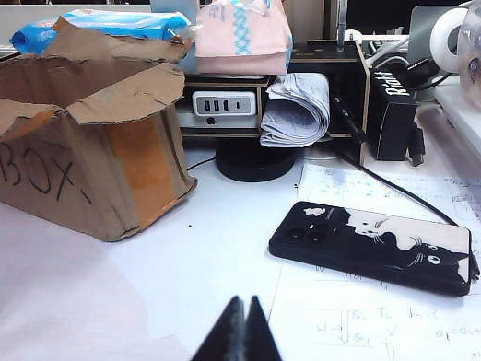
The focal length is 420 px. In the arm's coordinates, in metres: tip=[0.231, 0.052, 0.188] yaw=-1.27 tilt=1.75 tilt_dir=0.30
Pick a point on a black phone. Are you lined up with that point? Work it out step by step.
Black phone: pixel (369, 248)
Spot straight below the gripper: below the image
Error right in the image ≈ 0.075 m
Error up in the image ≈ 0.228 m
Image right, in the arm's axes = (cos(yaw), sin(yaw)) = (cos(-1.27), sin(-1.27)) = (0.296, -0.955)
Image up, in the arm's axes = (-sin(yaw), cos(yaw)) = (0.955, 0.296)
Move = error right × image right + error up × image up = 0.075 × (0.296, -0.955) + 0.228 × (0.955, 0.296) = (0.240, -0.004) m
Goal = tip + move = (0.231, 0.052) + (0.240, -0.004) = (0.471, 0.048) m
Length of the move = √(0.240² + (-0.004)²) = 0.240 m
Lined up (within 0.02 m)? 0.240 ≥ 0.02, so no
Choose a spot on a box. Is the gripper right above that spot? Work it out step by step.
Box: pixel (78, 145)
Spot straight below the gripper: below the image
Error right in the image ≈ -0.167 m
Error up in the image ≈ 0.241 m
Image right, in the arm's axes = (cos(yaw), sin(yaw)) = (cos(-1.27), sin(-1.27)) = (0.296, -0.955)
Image up, in the arm's axes = (-sin(yaw), cos(yaw)) = (0.955, 0.296)
Move = error right × image right + error up × image up = -0.167 × (0.296, -0.955) + 0.241 × (0.955, 0.296) = (0.181, 0.231) m
Goal = tip + move = (0.231, 0.052) + (0.181, 0.231) = (0.412, 0.283) m
Length of the move = √(0.181² + 0.231²) = 0.293 m
Lined up (within 0.02 m)? 0.293 ≥ 0.02, so no
